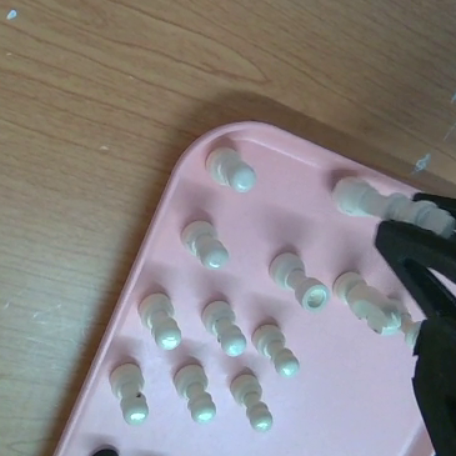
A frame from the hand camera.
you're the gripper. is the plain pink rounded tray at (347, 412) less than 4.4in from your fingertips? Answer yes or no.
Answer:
no
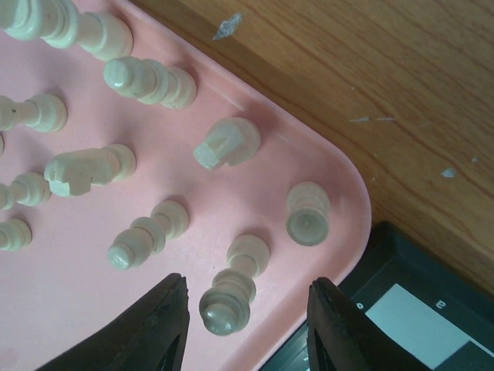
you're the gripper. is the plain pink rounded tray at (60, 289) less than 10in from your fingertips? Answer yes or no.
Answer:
yes
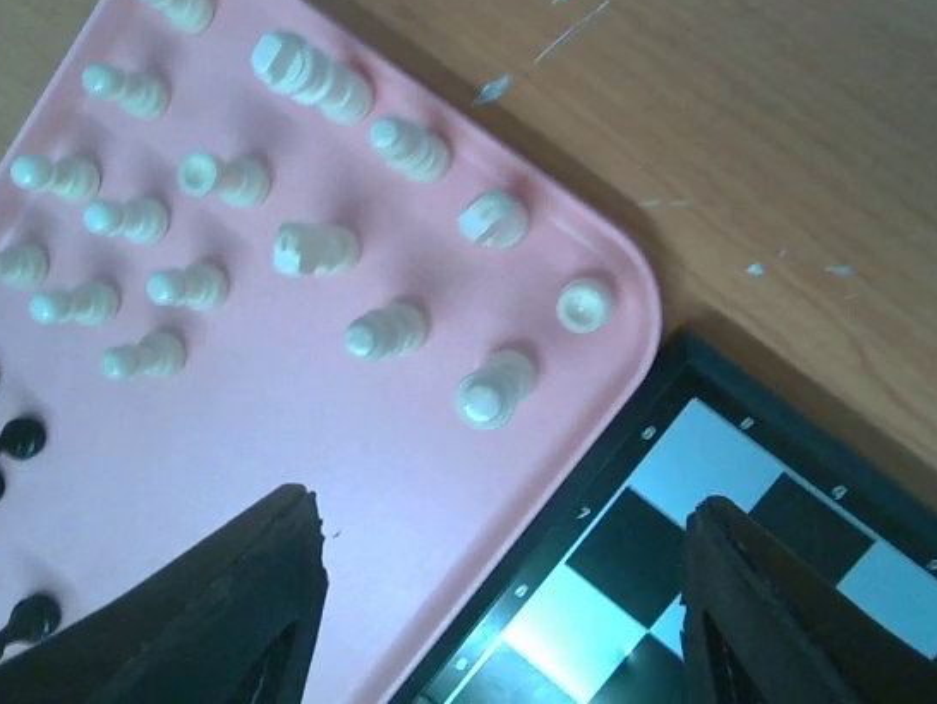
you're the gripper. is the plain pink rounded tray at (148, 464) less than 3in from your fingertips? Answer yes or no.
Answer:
no
